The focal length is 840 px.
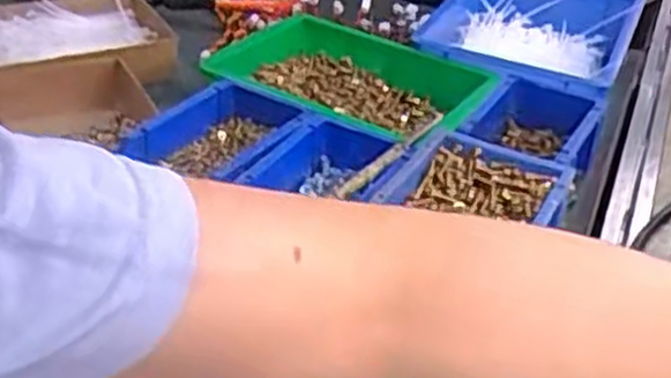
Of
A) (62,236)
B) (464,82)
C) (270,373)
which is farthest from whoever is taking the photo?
(464,82)

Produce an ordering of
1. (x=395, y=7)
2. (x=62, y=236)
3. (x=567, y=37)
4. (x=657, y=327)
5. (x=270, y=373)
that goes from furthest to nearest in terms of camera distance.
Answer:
(x=395, y=7) > (x=567, y=37) > (x=270, y=373) > (x=657, y=327) > (x=62, y=236)

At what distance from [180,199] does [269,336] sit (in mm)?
55

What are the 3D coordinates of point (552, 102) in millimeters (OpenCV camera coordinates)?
(209, -83, 803)

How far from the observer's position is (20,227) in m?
0.24

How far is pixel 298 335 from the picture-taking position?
11.14 inches

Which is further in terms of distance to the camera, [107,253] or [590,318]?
[590,318]

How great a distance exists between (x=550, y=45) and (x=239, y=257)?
32.39 inches

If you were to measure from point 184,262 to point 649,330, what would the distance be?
147 millimetres

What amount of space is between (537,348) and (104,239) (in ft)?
0.47

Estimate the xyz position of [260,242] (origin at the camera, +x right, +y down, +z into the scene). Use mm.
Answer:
(-25, 17, 279)

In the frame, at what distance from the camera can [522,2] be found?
104.0cm

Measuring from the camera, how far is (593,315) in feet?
0.89

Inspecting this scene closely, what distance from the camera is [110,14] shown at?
0.97 meters

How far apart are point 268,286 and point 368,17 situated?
33.56 inches

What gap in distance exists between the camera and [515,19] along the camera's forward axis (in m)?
1.04

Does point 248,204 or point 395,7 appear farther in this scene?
point 395,7

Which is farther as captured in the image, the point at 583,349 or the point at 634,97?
the point at 634,97

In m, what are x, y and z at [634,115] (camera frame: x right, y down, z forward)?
(0.351, -0.087, 0.976)

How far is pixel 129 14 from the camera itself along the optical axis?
97.4cm

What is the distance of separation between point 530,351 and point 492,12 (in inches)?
31.75

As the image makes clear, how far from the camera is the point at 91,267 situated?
23.9 centimetres

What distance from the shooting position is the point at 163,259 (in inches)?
9.84
